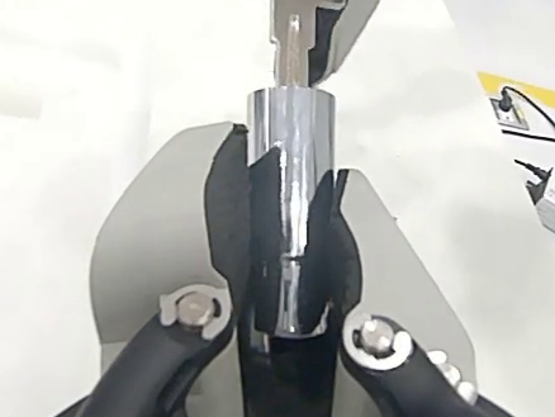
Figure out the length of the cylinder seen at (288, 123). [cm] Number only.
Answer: 5.0
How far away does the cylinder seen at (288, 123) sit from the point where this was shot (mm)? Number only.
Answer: 123
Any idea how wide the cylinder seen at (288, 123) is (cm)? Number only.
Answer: 1.6
